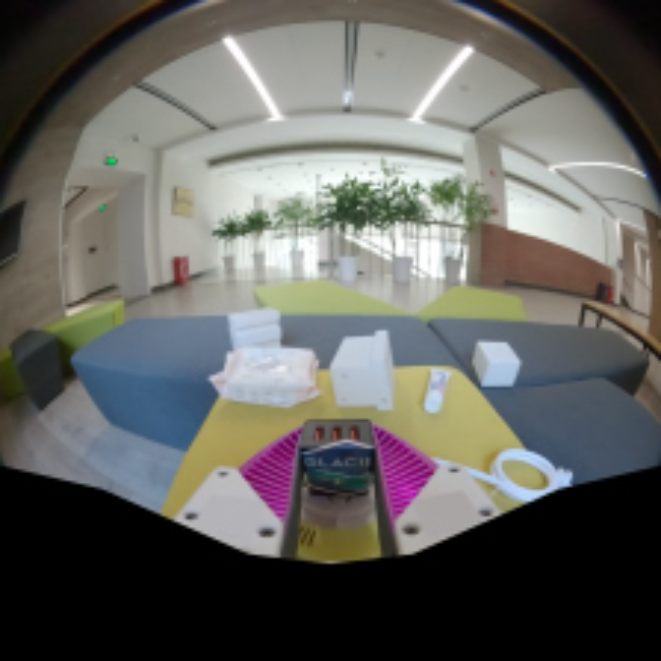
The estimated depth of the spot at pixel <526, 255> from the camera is 3.89 metres.
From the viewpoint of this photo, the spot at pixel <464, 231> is 4.00 metres away.
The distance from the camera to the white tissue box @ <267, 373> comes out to 0.36 metres.
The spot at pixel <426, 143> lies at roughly 4.31 metres from the camera.
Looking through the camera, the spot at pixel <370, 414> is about 0.32 metres away.
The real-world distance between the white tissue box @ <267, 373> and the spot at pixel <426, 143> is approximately 6.20 metres.
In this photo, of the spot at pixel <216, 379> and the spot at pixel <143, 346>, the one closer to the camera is the spot at pixel <216, 379>.
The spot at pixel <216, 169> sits 5.10 metres from the camera.
